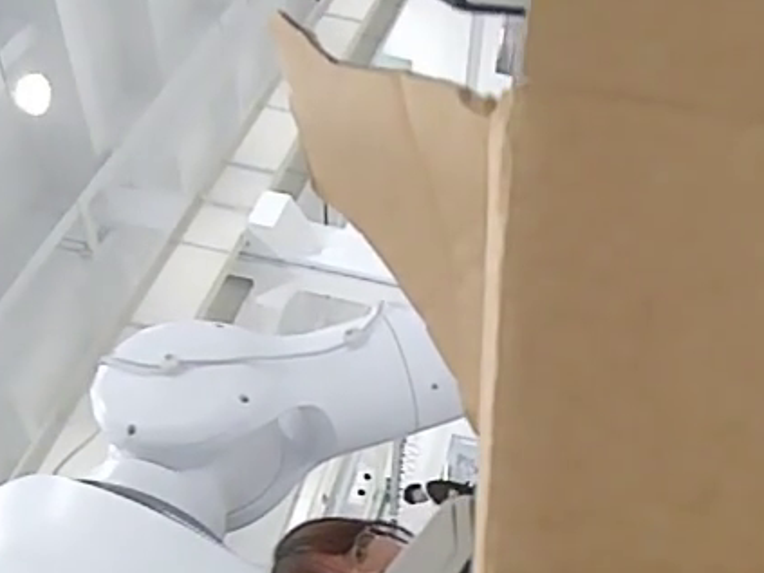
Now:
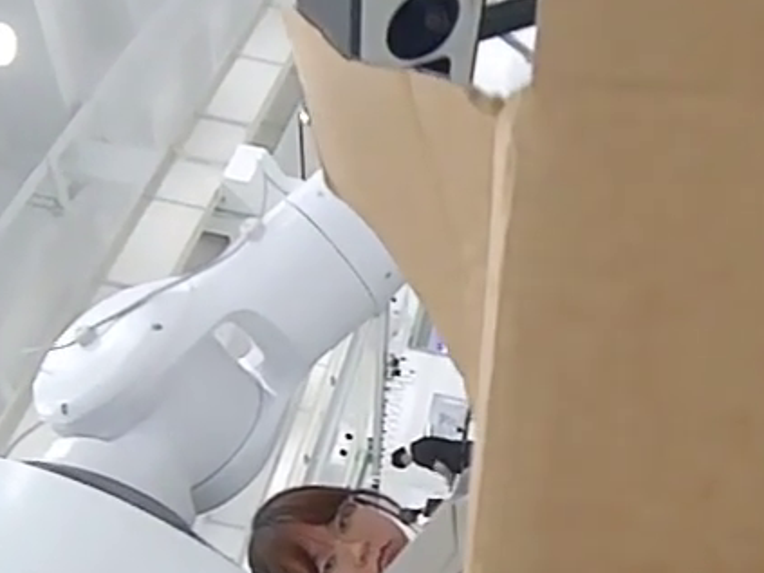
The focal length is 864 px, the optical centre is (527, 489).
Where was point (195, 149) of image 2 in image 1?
[221, 195]
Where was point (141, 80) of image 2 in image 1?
[169, 128]
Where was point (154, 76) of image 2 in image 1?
[182, 124]
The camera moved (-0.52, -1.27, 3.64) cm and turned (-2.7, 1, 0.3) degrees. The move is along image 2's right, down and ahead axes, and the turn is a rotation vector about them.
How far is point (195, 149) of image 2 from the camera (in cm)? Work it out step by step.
In image 1: (221, 195)
Lens distortion: small
Corrected for the turn = (221, 195) rotated by (2.7, -1, -0.3) degrees = (197, 148)
Disparity in x = 197 - 195 = 2 px, too small to triangulate
Depth ≈ 615.8 cm
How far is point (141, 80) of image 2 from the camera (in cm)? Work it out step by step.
In image 1: (169, 128)
Lens distortion: too large to triangulate
Depth ≈ 563.3 cm
